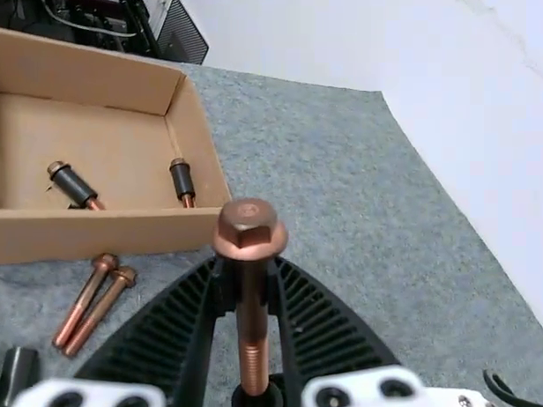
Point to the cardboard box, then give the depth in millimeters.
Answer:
[96, 233], 304 millimeters

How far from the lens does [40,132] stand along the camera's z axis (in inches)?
15.24

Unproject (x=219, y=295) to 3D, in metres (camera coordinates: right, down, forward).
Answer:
(-0.015, 0.027, 0.117)

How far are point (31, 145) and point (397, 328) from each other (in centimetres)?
41.0

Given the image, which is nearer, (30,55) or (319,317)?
(319,317)

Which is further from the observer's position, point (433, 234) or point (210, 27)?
point (210, 27)

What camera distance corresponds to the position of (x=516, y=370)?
46.0cm

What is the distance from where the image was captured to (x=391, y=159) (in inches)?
25.88

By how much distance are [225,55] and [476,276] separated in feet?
2.403

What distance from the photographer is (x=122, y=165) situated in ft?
1.344

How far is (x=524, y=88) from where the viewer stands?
21.13 inches

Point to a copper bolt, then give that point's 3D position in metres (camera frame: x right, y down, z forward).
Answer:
[246,295], at (-0.008, 0.029, 0.125)

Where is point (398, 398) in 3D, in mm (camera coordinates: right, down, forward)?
(23, 36, 75)

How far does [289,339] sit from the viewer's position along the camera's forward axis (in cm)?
9.3

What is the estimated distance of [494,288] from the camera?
54.3 centimetres

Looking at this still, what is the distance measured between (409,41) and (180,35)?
0.667 meters

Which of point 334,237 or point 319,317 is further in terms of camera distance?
point 334,237

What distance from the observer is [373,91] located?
0.706 m

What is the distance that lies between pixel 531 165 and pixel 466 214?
0.115 meters
